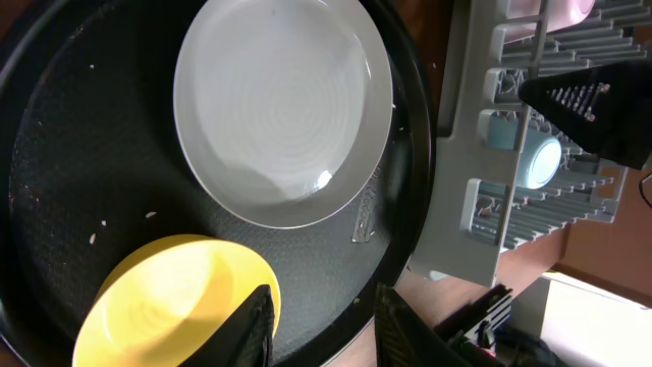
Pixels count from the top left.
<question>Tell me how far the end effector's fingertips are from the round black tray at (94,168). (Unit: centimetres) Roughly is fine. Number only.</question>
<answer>17</answer>
